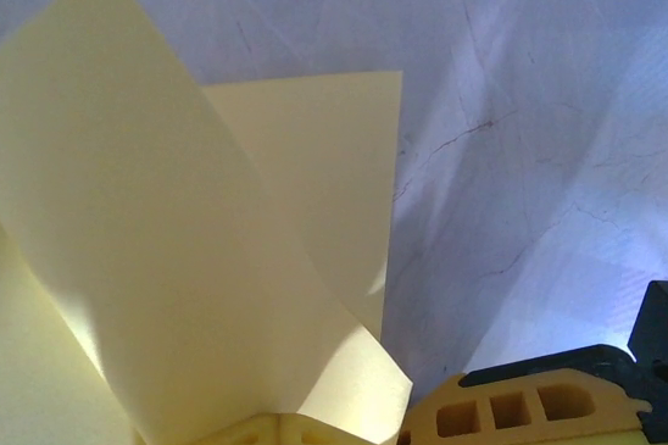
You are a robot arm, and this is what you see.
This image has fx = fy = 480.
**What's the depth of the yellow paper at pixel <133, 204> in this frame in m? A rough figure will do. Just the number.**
0.06

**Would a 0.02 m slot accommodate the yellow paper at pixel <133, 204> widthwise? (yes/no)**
no

